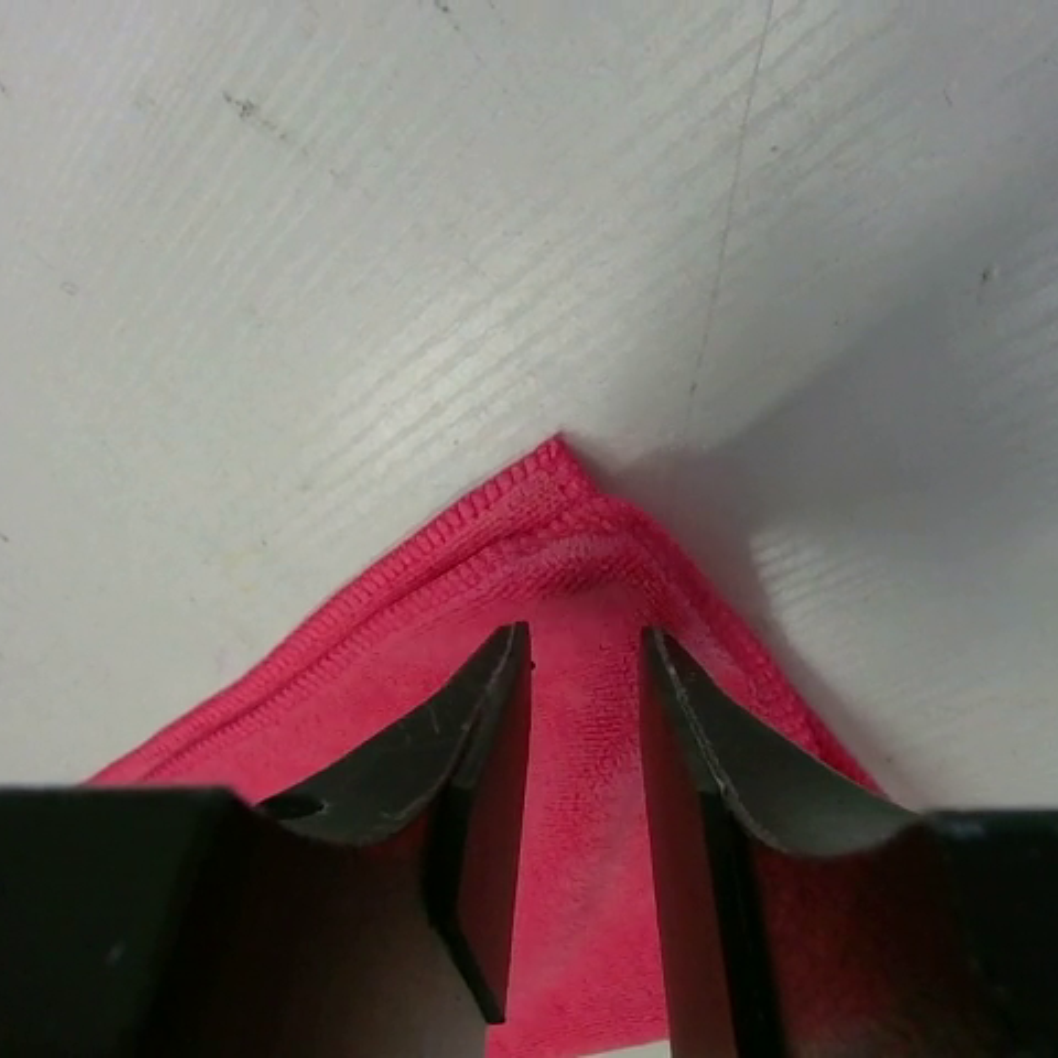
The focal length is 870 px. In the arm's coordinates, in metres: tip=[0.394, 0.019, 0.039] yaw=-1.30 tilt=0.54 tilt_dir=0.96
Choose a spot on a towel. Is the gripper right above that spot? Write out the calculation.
Towel: pixel (541, 549)
Going straight down, the gripper lands at: (625, 587)
Gap right in the picture ≈ -0.017 m
Gap up in the picture ≈ 0.005 m
Picture right, in the arm's axes = (cos(yaw), sin(yaw)) = (cos(-1.30), sin(-1.30)) = (0.267, -0.964)
Picture up, in the arm's axes = (-sin(yaw), cos(yaw)) = (0.964, 0.267)
Move = gap right × picture right + gap up × picture up = -0.017 × (0.267, -0.964) + 0.005 × (0.964, 0.267) = (0.000, 0.018) m
Target = tip + move = (0.394, 0.019) + (0.000, 0.018) = (0.394, 0.037) m
Distance to move = √(0.000² + 0.018²) = 0.018 m
Lined up (within 0.02 m)? 0.018 < 0.02, so yes
